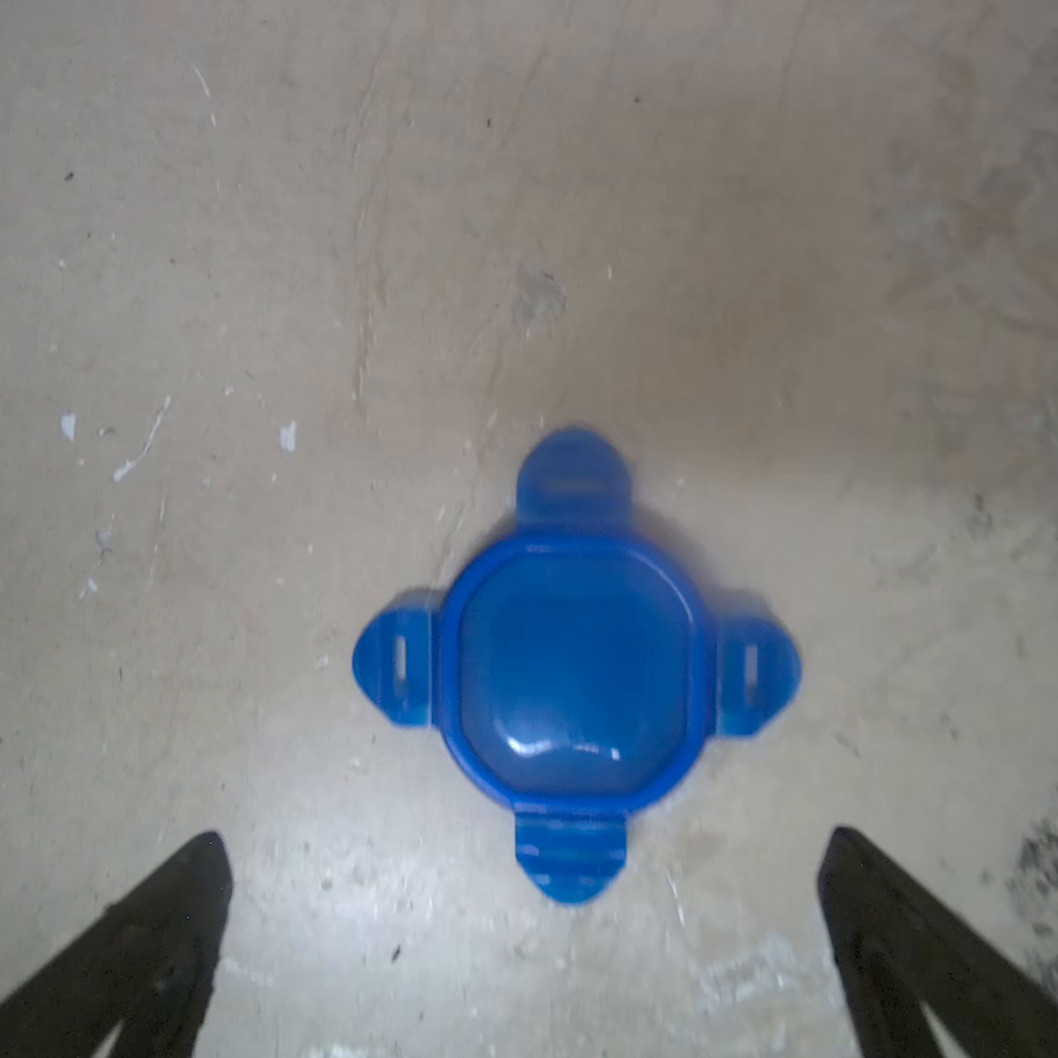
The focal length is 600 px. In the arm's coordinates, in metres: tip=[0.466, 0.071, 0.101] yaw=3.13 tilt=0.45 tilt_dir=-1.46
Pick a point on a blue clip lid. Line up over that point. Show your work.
Blue clip lid: pixel (574, 670)
Going straight down, the gripper lands at: (539, 704)
Offset right in the picture ≈ 0.010 m
Offset up in the picture ≈ 0.010 m
Picture right, in the arm's axes = (cos(yaw), sin(yaw)) = (cos(3.13), sin(3.13)) = (-1.000, 0.012)
Picture up, in the arm's axes = (-sin(yaw), cos(yaw)) = (-0.012, -1.000)
Move = offset right × picture right + offset up × picture up = 0.010 × (-1.000, 0.012) + 0.010 × (-0.012, -1.000) = (-0.010, -0.010) m
Target = tip + move = (0.466, 0.071) + (-0.010, -0.010) = (0.456, 0.061) m
Length of the move = √((-0.010)² + (-0.010)²) = 0.014 m
Already lined up (within 0.02 m)? 0.014 < 0.02, so yes
